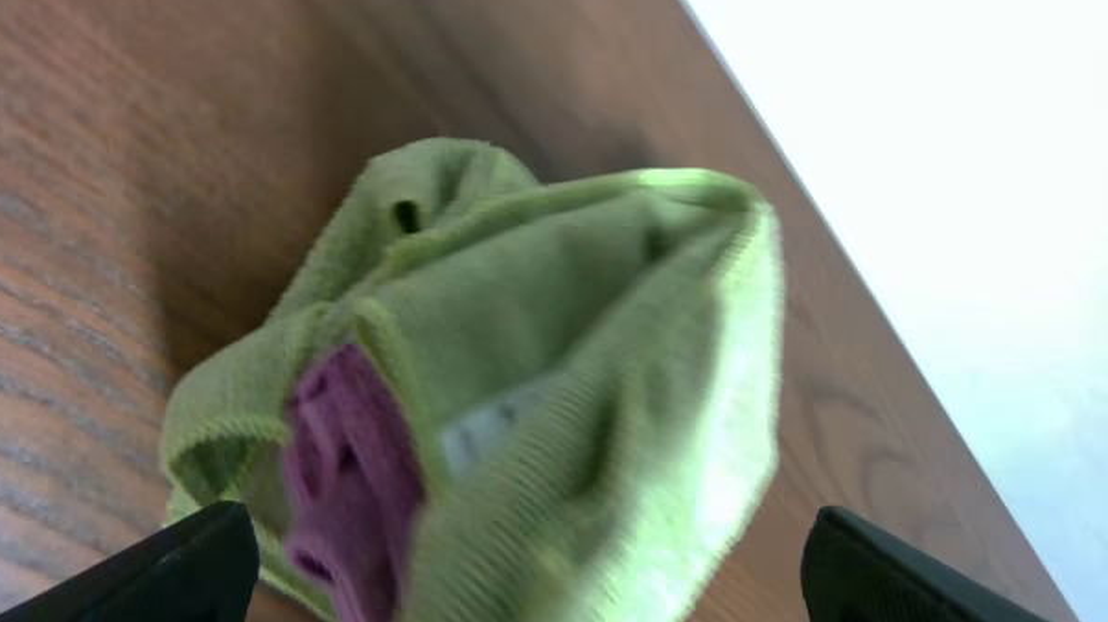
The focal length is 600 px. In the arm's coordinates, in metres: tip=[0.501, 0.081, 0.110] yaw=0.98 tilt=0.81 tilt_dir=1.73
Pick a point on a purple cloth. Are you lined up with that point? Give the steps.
Purple cloth: pixel (348, 460)
Going straight down, the gripper lands at: (460, 511)
Gap right in the image: about -0.005 m
Gap up in the image: about 0.004 m
Image right, in the arm's axes = (cos(yaw), sin(yaw)) = (cos(0.98), sin(0.98)) = (0.557, 0.830)
Image up, in the arm's axes = (-sin(yaw), cos(yaw)) = (-0.830, 0.557)
Move = gap right * image right + gap up * image up = -0.005 * (0.557, 0.830) + 0.004 * (-0.830, 0.557) = (-0.006, -0.002) m
Goal = tip + move = (0.501, 0.081) + (-0.006, -0.002) = (0.495, 0.079) m
Length of the move = sqrt((-0.006)^2 + (-0.002)^2) = 0.006 m
Lined up (within 0.02 m)? 0.006 < 0.02, so yes
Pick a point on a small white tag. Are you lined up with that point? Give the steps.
Small white tag: pixel (472, 435)
Going straight down, the gripper lands at: (460, 511)
Gap right in the image: about 0.014 m
Gap up in the image: about 0.012 m
Image right, in the arm's axes = (cos(yaw), sin(yaw)) = (cos(0.98), sin(0.98)) = (0.557, 0.830)
Image up, in the arm's axes = (-sin(yaw), cos(yaw)) = (-0.830, 0.557)
Move = gap right * image right + gap up * image up = 0.014 * (0.557, 0.830) + 0.012 * (-0.830, 0.557) = (-0.002, 0.018) m
Goal = tip + move = (0.501, 0.081) + (-0.002, 0.018) = (0.499, 0.099) m
Length of the move = sqrt((-0.002)^2 + 0.018^2) = 0.018 m
Lined up (within 0.02 m)? 0.018 < 0.02, so yes
